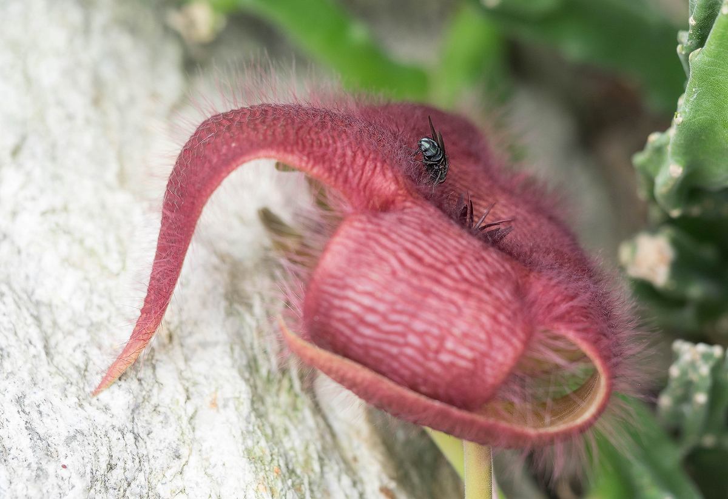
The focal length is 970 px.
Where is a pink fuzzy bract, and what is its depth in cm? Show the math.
Pixel: (415, 275)
Opposite edges: (186, 144), (612, 388)
Size in the image = √((612 − 186)² + (388 − 144)²) = 491 px
True size ≈ 5.9 cm
Distance = focal length × true size ÷ size in the image = 970 × 5.9 ÷ 491 = 11.7 cm
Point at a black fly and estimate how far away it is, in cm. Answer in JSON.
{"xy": [433, 156], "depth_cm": 12.5}
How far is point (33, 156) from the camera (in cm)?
15.0
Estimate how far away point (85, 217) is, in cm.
14.6
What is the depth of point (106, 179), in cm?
15.4
